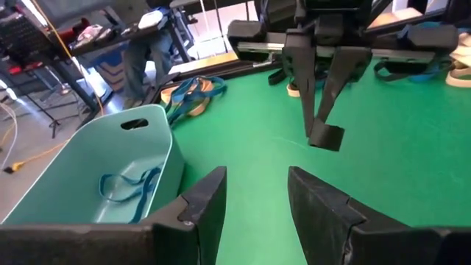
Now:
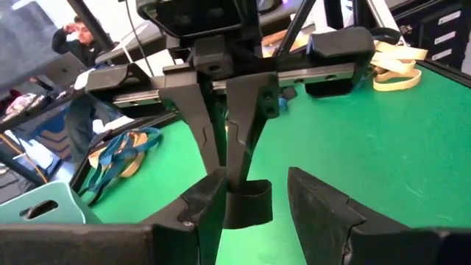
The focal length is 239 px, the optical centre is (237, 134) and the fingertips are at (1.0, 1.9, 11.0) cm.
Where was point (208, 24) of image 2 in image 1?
[332, 2]
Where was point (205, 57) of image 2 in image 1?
[326, 29]
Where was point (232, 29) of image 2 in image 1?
[350, 11]
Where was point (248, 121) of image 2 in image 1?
[341, 81]
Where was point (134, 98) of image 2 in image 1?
[253, 46]
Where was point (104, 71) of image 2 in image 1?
[243, 24]
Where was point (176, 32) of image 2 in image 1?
[307, 5]
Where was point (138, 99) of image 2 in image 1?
[256, 47]
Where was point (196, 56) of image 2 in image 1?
[319, 27]
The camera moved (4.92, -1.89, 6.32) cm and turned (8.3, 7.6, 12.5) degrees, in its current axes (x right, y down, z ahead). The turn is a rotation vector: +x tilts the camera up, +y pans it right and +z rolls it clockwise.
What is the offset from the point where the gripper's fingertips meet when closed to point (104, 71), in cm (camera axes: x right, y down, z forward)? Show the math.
Same point in image 1: (243, 24)
Lens distortion: small
Corrected for the turn = (243, 24) rotated by (-8.3, -7.6, -12.5) degrees = (193, 67)
Shift in x = 193 - 104 = 89 px
Pixels from centre = 193 - 237 = -44 px
Depth = (focal length · move right - pixels from centre · move ahead) / shift = (239 · 4.92 - (-44) · 6.32) / 89 = (1175.88 - (-278.08)) / 89 = 1453.96 / 89 = 16.3 cm
Right of the camera ≈ -9.2 cm
Down from the camera ≈ -4.4 cm
From the fingertips = (right, down, depth) - fingertips = (-9.2, -4.4, 16.3) - (1.0, 1.9, 11.0) = (-10.2, -6.3, 5.3) cm
Would closing now pinch that exact spot? no
